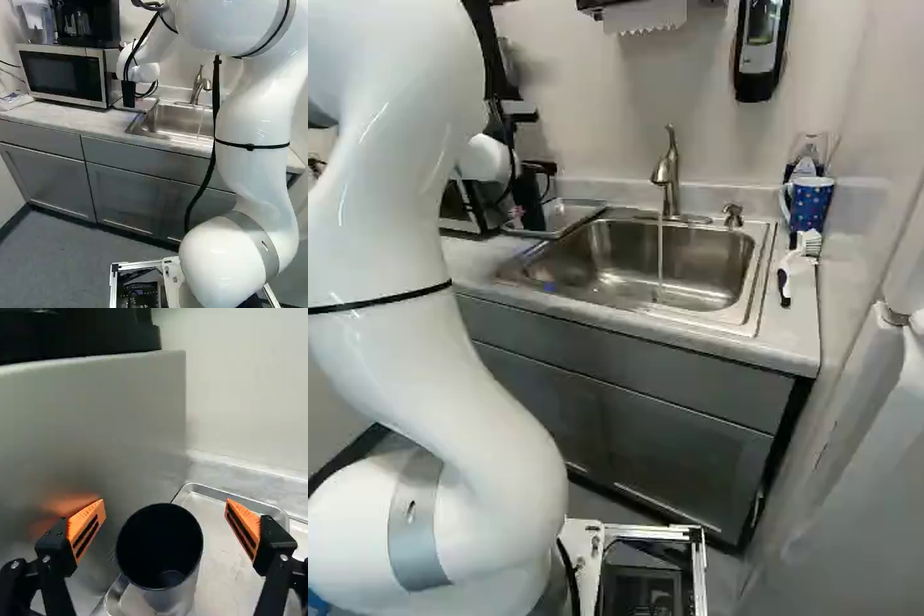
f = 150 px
Between the spot at pixel (278,478) and the spot at pixel (230,591), the one lying at greater depth is the spot at pixel (278,478).
Along the camera's viewing axis, the metal tray at (225,568) is 0.257m out.
The spot at pixel (272,423) and the spot at pixel (95,409) differ in depth, and the closer of them is the spot at pixel (95,409).
The camera sees the spot at pixel (249,336) at a depth of 0.254m.
Of the spot at pixel (2,355) and the cup at (159,548), the one in front from the camera's view is the spot at pixel (2,355).
The distance from the camera to the spot at pixel (236,590) is 0.228m.
